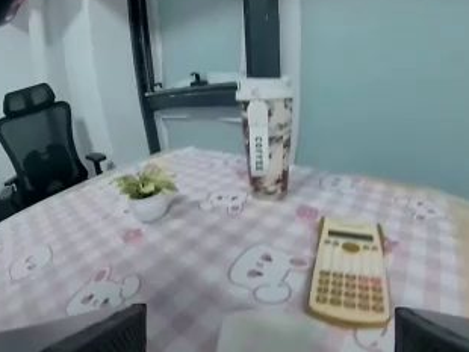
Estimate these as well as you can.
Question: How far should the jaws open to grab the calculator? Answer in centimetres. Leave out the unit.
Answer: 7.3

Question: Find the depth of the calculator. Answer in centimetres. Leave out the unit.
Answer: 21.3

